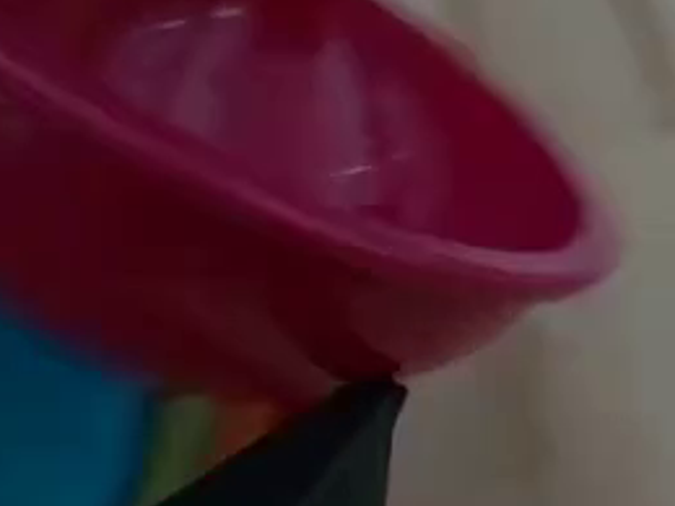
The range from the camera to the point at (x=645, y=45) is 14.3 inches.
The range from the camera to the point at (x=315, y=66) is 6.9 inches.
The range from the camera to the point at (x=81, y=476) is 10.0 inches.
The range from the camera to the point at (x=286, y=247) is 3.4 inches.
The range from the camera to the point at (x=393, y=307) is 3.7 inches.
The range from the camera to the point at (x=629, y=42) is 14.5 inches.
